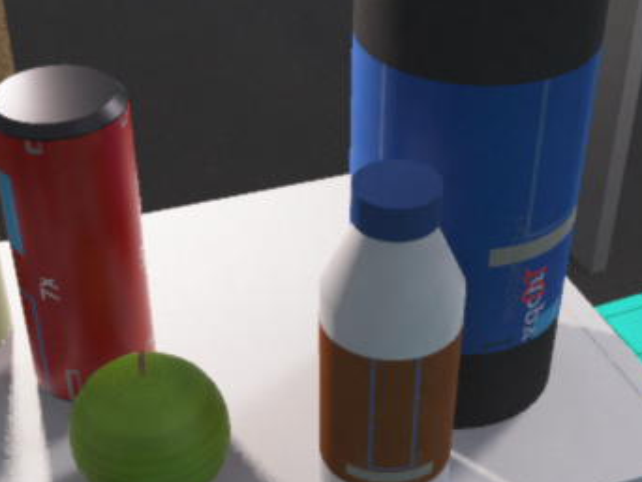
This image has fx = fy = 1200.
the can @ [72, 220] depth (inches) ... 17
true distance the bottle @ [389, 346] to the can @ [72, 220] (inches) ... 5
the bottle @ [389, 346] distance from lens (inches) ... 16
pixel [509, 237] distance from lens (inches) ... 17
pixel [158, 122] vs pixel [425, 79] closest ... pixel [425, 79]
